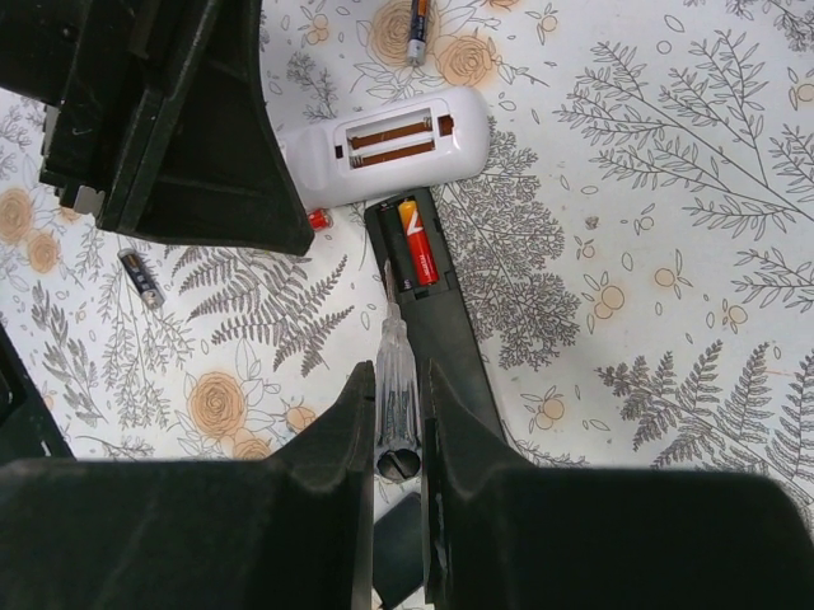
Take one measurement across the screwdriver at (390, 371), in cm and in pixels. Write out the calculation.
Real size ≈ 1.2 cm
Edges: (375, 371), (415, 371)
Apparent size = 415 − 375 = 40 px
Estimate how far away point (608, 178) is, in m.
0.235
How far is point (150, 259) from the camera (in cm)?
31.5
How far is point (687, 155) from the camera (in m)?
0.226
